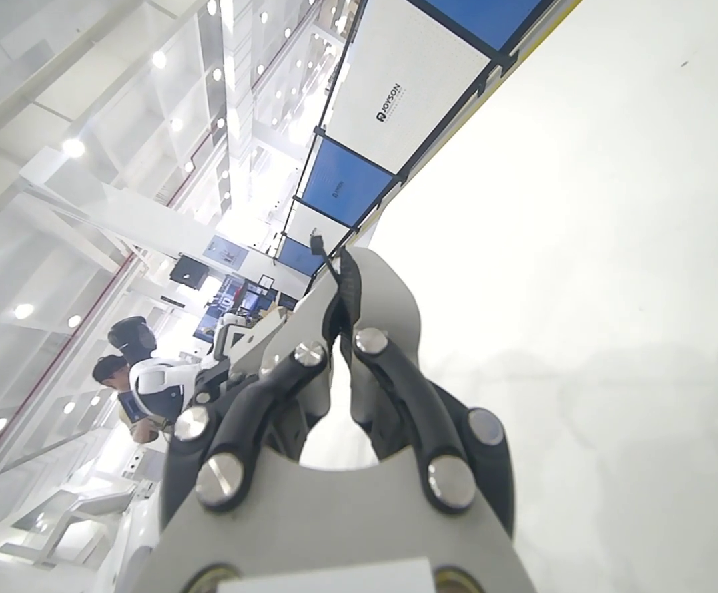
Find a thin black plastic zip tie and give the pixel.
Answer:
(318, 242)

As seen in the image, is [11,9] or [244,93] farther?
[244,93]

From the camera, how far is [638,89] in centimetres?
19.6

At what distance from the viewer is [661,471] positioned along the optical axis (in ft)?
0.397

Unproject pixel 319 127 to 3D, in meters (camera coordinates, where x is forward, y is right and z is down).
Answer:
(2.822, -0.369, -1.669)

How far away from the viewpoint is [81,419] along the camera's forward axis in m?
6.233

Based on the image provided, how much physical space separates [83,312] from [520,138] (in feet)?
27.841

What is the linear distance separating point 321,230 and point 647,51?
4261mm

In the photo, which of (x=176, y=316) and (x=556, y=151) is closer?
(x=556, y=151)

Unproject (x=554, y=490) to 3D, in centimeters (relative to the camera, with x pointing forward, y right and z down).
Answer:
(15.1, 9.1, 9.0)

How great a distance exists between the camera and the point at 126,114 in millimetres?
4987

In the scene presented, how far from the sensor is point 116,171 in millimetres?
5334

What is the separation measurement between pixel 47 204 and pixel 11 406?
158.99 inches

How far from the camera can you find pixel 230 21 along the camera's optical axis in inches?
219.13

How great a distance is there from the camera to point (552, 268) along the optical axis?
0.672ft

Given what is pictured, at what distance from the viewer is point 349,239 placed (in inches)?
166.74

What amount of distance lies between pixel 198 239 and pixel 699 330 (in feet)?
18.937

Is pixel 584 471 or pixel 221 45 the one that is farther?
pixel 221 45
